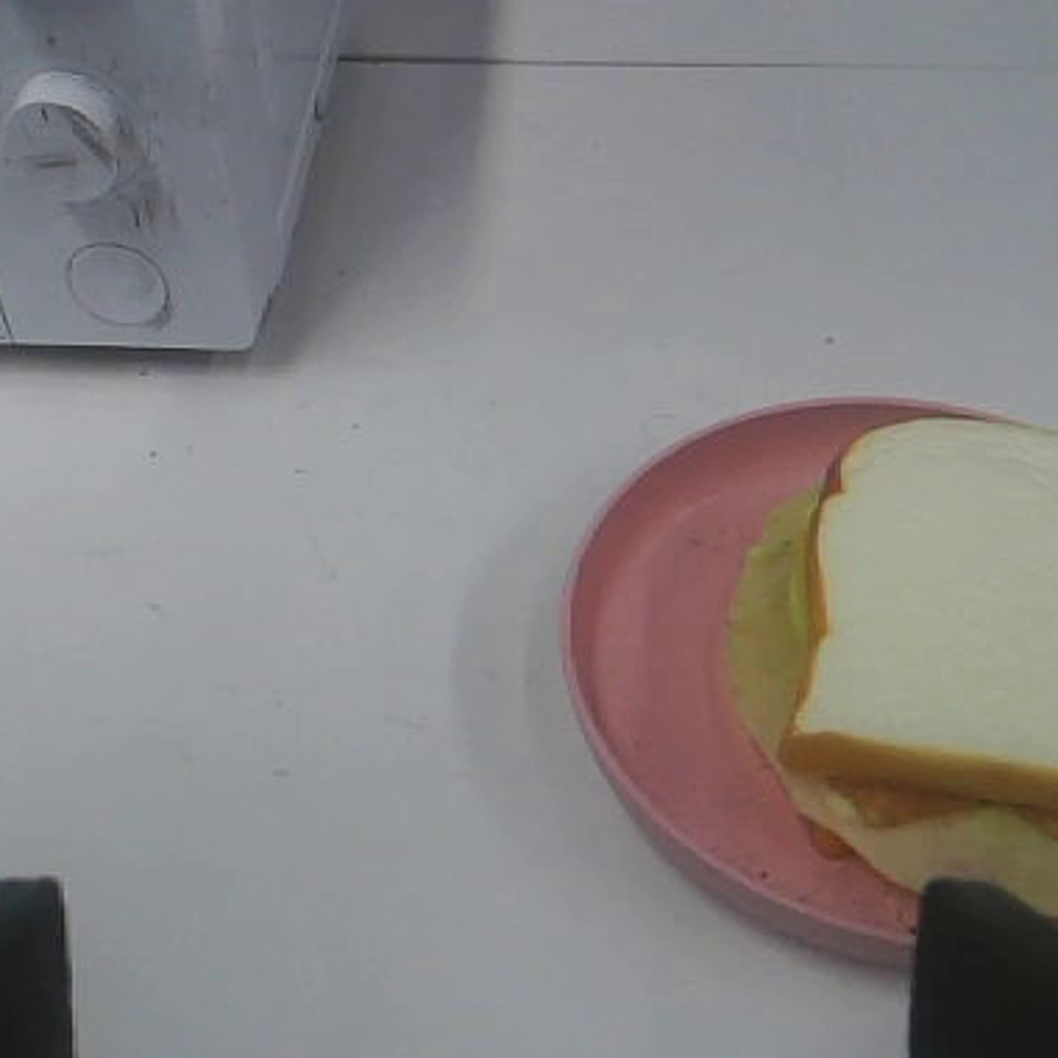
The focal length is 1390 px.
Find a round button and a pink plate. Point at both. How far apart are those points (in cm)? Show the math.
Round button: at (115, 279), depth ≈ 50.5 cm
Pink plate: at (647, 599), depth ≈ 45.7 cm
Gap in the image plane ≈ 22.0 cm
Depth gap = 50.5 − 45.7 = 4.8 cm
Total distance = √(gap in the image plane² + depth gap²) = √(22.0² + 4.8²) = 22.5 cm
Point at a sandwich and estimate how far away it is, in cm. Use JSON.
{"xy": [981, 683], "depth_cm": 38.3}
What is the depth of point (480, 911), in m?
0.393
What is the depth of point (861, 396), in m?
0.482
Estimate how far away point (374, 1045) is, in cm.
36.9
